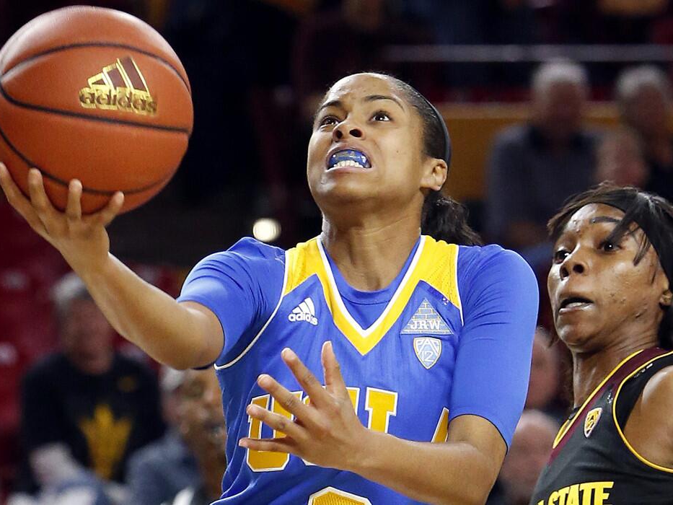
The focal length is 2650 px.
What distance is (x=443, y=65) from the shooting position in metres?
17.6

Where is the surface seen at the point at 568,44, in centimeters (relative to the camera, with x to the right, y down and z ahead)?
(160, -143, 1819)

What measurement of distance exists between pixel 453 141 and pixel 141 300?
12.0 metres

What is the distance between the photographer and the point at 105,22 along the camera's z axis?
192 inches

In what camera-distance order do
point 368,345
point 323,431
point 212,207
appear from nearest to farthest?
point 323,431
point 368,345
point 212,207

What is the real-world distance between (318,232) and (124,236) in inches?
99.8

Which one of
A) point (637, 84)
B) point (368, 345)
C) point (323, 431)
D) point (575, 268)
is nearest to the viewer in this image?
point (323, 431)

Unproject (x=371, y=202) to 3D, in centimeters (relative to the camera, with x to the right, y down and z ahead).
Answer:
(7, -10, 544)

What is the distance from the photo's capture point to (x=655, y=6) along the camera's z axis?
18.2 meters

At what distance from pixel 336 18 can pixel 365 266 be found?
10574mm

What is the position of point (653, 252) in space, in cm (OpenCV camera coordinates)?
(78, 0, 649)

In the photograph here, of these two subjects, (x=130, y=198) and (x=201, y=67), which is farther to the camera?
(x=201, y=67)

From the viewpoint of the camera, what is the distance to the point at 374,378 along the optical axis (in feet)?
16.9

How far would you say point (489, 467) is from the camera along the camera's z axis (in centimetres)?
488

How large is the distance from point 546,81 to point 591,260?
8.56 meters

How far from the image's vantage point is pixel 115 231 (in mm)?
18128

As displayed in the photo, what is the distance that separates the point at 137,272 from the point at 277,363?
990cm

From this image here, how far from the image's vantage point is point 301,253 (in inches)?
221

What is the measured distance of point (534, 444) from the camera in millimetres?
9898

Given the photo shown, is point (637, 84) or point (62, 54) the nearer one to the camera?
point (62, 54)

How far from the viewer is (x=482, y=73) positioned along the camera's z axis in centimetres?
1774

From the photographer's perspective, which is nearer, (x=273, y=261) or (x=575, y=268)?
(x=273, y=261)

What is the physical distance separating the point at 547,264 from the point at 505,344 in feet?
24.6
